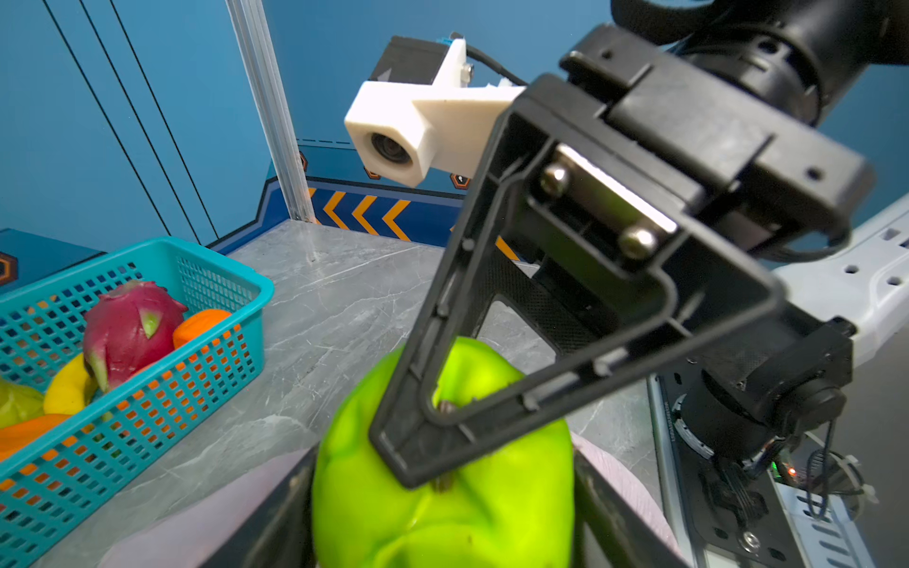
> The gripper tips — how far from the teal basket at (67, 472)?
13 inches
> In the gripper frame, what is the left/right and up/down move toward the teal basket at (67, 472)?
left 11 inches, then down 6 inches
